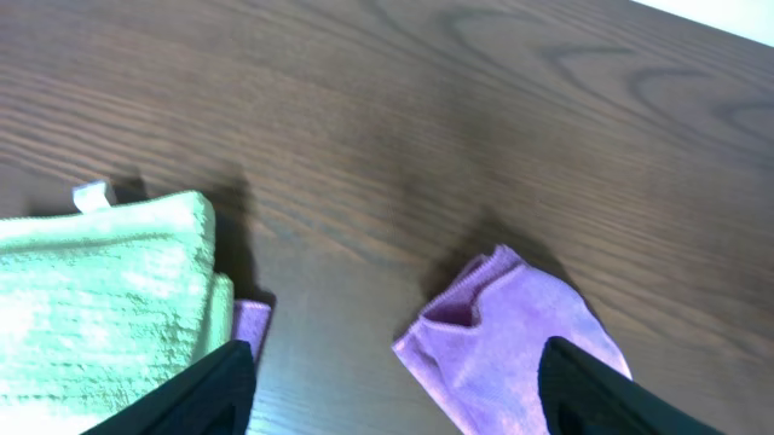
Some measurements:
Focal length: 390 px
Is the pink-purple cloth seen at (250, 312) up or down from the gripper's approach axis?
down
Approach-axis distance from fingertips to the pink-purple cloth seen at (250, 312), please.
about 151 mm
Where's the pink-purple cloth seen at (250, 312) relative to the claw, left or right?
left
